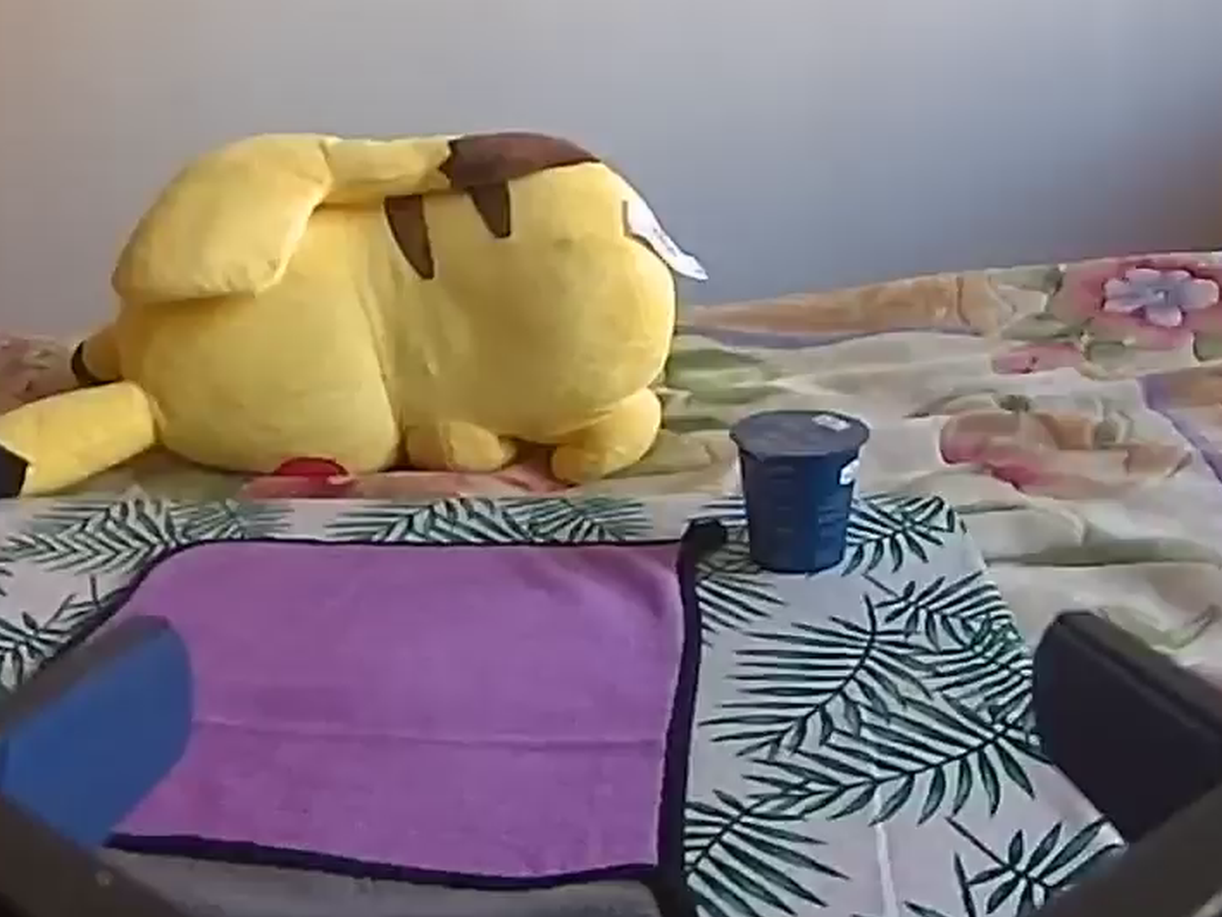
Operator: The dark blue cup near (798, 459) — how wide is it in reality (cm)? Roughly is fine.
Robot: My estimate is 5 centimetres.
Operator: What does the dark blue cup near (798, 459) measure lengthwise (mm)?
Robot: Looks like 81 millimetres.
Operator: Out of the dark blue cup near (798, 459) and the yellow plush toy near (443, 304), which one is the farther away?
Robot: The yellow plush toy sits farther back.
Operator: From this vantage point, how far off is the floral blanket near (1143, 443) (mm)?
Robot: Looks like 800 millimetres.
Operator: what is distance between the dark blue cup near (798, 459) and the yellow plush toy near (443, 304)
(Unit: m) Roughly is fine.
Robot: They're about 0.31 metres apart.
